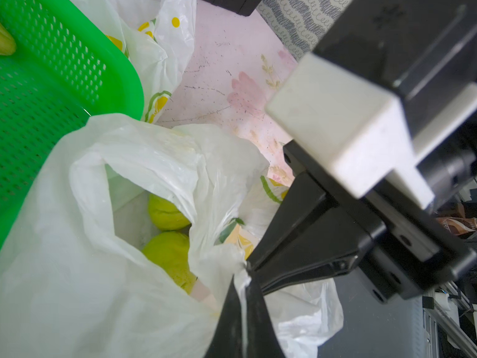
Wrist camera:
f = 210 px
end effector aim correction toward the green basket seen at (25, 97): left 25.4 cm; up 4.4 cm
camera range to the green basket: 24.3 cm
